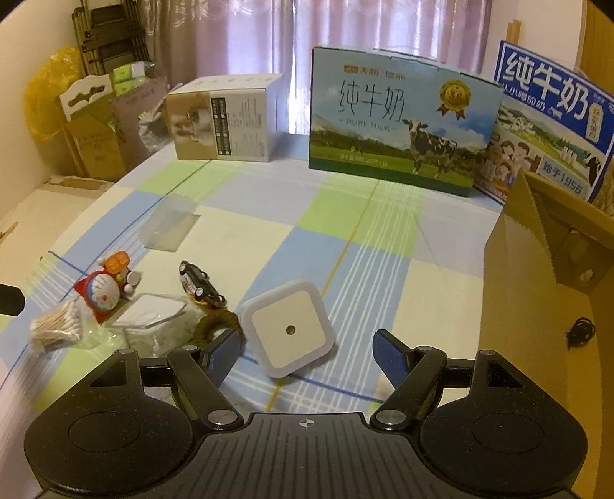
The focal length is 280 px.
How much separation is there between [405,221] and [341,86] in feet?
0.687

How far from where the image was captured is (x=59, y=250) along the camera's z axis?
319mm

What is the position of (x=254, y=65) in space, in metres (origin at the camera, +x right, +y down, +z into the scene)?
(-0.253, -1.002, 1.170)

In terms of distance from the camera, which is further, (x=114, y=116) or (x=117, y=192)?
(x=114, y=116)

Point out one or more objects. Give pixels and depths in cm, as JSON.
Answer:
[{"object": "open brown cardboard box", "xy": [537, 292], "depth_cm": 15.0}, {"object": "white square plug-in night light", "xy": [289, 328], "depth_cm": 21.9}]

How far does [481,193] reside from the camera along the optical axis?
1.426 feet

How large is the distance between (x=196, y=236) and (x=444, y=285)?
30.0 cm

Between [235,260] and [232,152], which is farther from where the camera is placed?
[232,152]

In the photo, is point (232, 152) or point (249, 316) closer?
point (249, 316)

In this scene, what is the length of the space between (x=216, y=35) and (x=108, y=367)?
1.629m

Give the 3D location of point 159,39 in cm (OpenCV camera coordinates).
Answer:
(-86.7, -134.8, 114.1)

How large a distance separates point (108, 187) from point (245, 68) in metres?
0.883

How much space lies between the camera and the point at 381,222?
36.5 centimetres

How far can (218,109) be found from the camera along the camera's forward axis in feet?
1.310

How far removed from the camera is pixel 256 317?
0.208 metres

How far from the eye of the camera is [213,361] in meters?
0.096

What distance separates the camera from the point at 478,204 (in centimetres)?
41.0

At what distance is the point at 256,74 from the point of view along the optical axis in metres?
0.445
